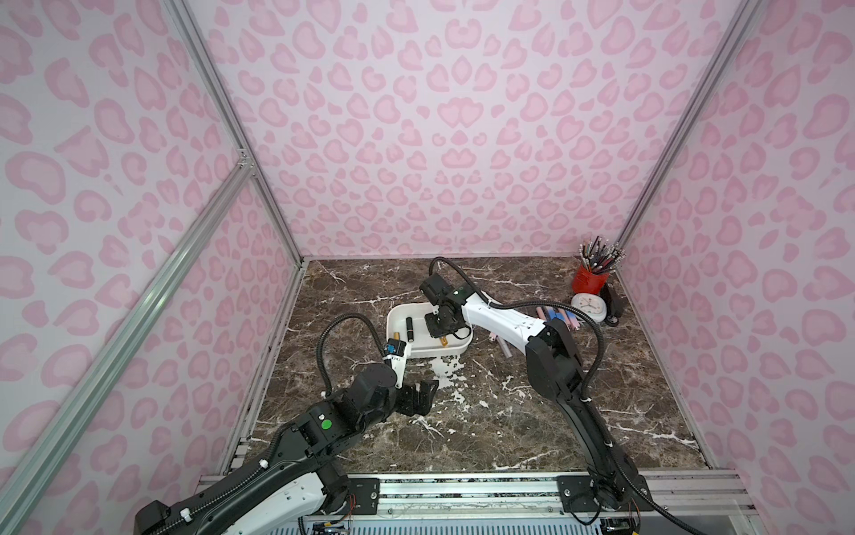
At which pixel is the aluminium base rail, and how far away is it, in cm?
(672, 495), 75.7 cm
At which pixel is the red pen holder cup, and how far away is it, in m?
(584, 281), 1.061 m
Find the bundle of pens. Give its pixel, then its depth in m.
(598, 256), 1.049 m
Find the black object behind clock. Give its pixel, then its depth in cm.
(615, 303), 104.2 cm
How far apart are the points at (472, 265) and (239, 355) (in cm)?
79.1
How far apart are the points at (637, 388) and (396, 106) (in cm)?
100.2
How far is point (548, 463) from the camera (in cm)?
79.8
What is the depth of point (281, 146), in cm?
95.2
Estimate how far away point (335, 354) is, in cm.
99.2
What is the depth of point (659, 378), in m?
0.936
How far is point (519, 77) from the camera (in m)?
0.838
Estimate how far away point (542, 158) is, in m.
0.993
